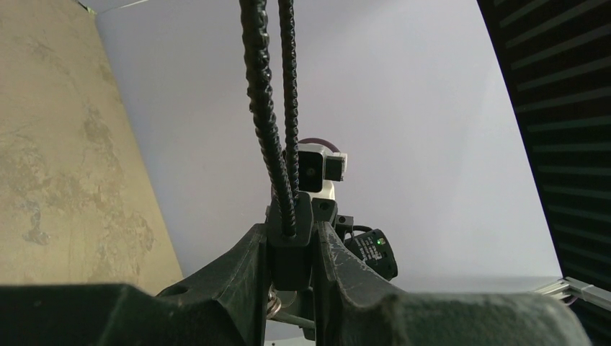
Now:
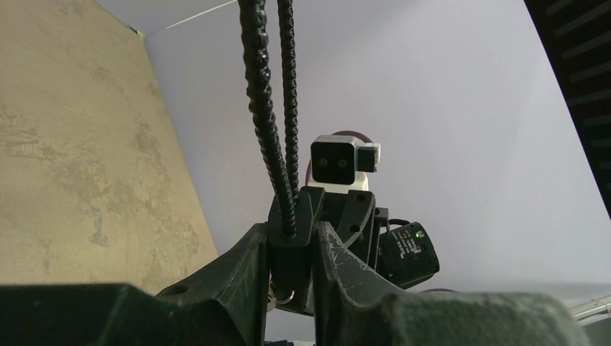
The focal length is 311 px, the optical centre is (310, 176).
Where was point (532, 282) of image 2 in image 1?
[478, 277]
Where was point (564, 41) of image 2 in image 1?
[513, 53]
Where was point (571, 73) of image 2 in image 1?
[518, 83]
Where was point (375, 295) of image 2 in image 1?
on the gripper
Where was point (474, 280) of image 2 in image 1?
[427, 276]
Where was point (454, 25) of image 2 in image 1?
[418, 30]
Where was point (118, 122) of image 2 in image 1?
[63, 107]
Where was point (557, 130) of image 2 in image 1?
[505, 135]
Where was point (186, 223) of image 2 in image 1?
[140, 218]
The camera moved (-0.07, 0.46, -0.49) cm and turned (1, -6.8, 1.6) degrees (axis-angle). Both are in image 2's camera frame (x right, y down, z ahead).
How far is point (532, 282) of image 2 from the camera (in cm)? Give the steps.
In image 1: (478, 277)
Lens distortion: small
With the camera's turn undone = (478, 277) rotated by (-1, 6.8, -1.6) degrees = (534, 285)
Disparity in y = 285 − 282 = 3 px, too small to triangulate
Estimated depth ≈ 74.6 cm
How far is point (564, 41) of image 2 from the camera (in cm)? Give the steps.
In image 1: (513, 53)
Lens distortion: small
With the camera's turn undone = (513, 53) rotated by (-1, 6.8, -1.6) degrees = (565, 42)
Disparity in x = 565 − 564 = 1 px, too small to triangulate
Estimated depth ≈ 187.3 cm
